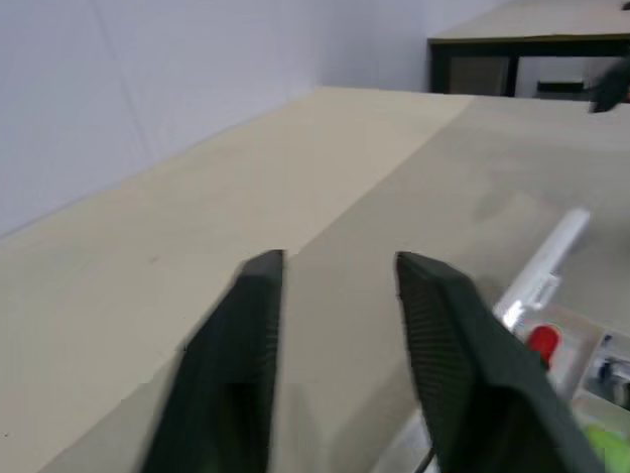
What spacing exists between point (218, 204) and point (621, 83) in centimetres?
41.6

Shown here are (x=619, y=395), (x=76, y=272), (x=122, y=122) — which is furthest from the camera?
(x=122, y=122)

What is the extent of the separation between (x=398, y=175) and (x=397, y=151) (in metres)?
0.08

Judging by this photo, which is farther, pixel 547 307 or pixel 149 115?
pixel 149 115

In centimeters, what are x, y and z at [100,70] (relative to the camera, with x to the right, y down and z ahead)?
(-31.7, -24.6, 58.2)

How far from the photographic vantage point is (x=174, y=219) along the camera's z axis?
490 mm

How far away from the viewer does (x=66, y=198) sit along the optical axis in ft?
1.96

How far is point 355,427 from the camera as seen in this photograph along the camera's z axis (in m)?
0.23

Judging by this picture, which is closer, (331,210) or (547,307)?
(547,307)

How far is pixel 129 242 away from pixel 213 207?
0.351ft

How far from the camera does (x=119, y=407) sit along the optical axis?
0.27 metres

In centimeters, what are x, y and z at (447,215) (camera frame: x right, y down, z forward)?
(13.8, -2.2, 41.6)

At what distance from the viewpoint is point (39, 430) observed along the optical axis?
0.26 m

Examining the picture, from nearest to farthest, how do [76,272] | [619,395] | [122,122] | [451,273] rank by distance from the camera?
[451,273], [619,395], [76,272], [122,122]

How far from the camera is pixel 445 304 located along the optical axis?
0.238 feet

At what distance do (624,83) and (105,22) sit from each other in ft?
2.06

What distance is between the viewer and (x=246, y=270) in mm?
84

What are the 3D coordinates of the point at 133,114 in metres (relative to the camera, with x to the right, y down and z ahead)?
(-0.292, -0.197, 0.638)

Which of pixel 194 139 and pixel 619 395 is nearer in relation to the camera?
pixel 619 395

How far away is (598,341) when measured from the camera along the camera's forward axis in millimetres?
254

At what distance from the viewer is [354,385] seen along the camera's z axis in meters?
0.26

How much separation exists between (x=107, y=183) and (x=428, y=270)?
0.67 metres

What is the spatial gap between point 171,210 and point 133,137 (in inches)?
8.64
